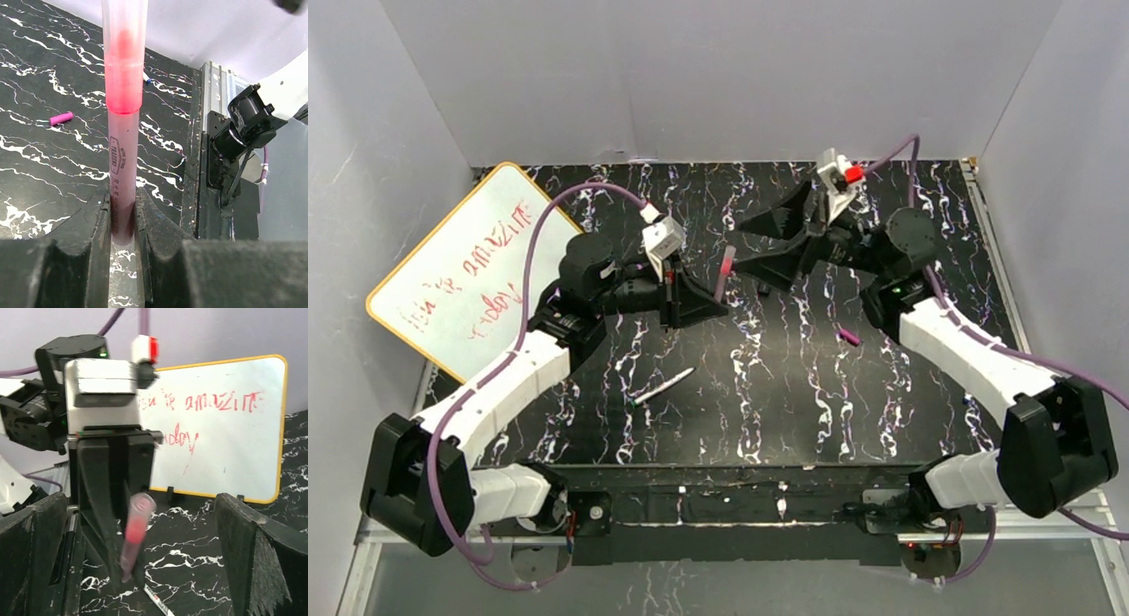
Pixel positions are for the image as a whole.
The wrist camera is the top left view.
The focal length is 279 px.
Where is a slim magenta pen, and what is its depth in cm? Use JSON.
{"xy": [122, 155], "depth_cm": 10.4}
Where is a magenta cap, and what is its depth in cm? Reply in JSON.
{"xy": [61, 117], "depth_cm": 45.7}
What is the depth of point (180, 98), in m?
0.616
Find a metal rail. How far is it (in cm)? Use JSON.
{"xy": [206, 96], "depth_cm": 65.1}
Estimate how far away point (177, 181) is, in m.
0.486
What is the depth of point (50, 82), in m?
0.505
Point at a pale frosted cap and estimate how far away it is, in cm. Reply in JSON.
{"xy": [122, 58], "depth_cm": 8.0}
